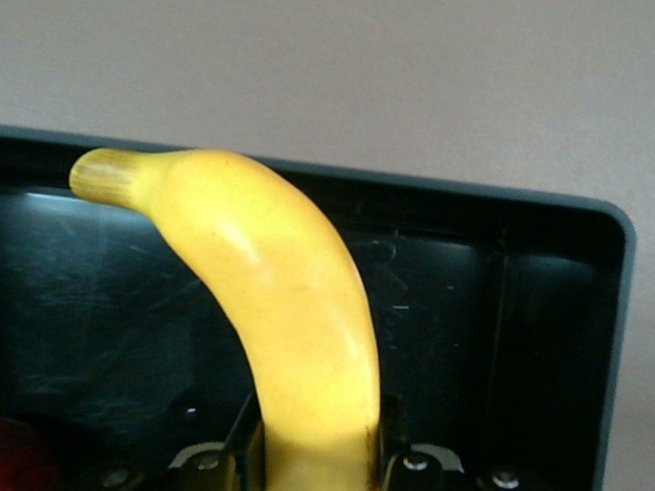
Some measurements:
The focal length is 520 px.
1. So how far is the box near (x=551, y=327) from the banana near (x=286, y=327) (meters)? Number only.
0.129
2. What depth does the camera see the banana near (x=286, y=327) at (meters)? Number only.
0.132
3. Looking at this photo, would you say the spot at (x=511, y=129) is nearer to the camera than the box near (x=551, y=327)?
No.
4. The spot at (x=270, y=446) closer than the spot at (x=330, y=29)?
Yes.
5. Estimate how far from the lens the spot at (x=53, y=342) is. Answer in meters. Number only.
0.267
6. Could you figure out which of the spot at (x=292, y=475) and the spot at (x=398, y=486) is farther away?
spot at (x=292, y=475)
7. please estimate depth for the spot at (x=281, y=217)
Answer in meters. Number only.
0.132
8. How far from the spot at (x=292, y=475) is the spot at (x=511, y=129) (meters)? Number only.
0.202
